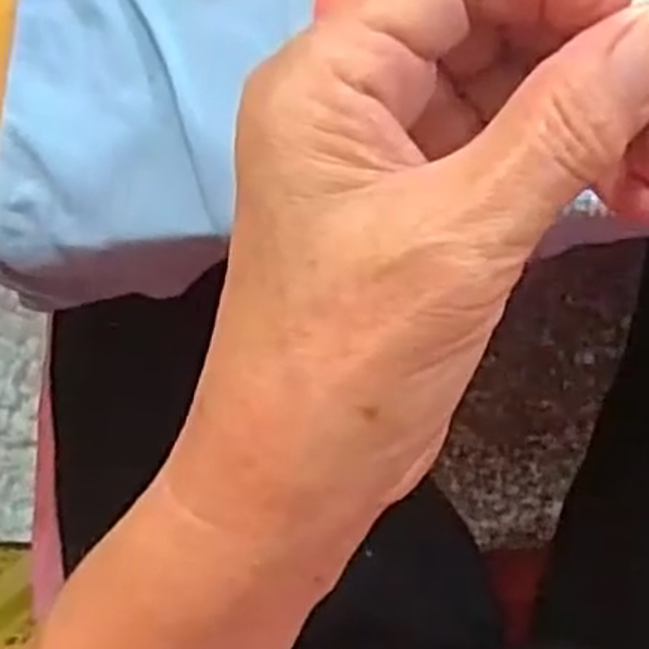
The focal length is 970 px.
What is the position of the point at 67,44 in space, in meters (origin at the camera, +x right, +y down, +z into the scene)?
(-0.076, -0.084, 0.291)

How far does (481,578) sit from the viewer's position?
478mm

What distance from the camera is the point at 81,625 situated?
0.696 feet

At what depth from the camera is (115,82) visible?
291mm

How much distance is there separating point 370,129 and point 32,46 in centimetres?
15.3

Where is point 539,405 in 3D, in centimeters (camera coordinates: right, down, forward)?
(17.8, 6.6, 79.7)

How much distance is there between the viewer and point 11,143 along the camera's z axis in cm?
29.2

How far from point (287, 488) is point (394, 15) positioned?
91mm

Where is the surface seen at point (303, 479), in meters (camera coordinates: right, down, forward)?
(-0.003, 0.028, 0.182)

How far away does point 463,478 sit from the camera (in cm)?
80.6

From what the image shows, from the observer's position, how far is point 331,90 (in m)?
0.178

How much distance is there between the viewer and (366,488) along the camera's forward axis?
0.191 m

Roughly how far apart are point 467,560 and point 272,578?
0.299 metres

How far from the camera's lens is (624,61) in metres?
0.174

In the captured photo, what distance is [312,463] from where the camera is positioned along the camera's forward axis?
180mm
